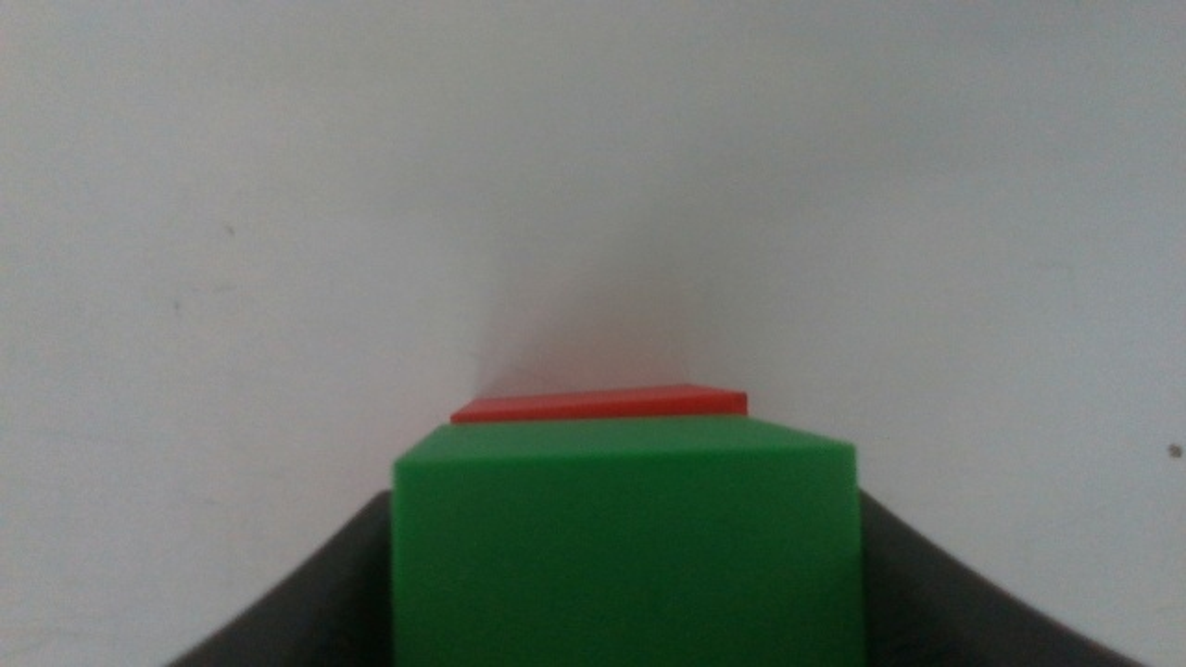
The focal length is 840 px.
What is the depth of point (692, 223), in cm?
19.3
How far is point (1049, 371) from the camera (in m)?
0.197
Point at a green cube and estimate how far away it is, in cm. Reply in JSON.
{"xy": [627, 554], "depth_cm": 9.4}
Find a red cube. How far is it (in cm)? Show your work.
Position in the image: (603, 402)
Opposite edges: (461, 409), (747, 398)
Span in the image = √((747 - 461)² + (409 - 398)²) = 286 px
Actual span ≈ 6.3 cm
Distance = focal length × actual span / span in the image = 840 × 6.3 / 286 = 18.5 cm
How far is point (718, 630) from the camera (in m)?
0.094
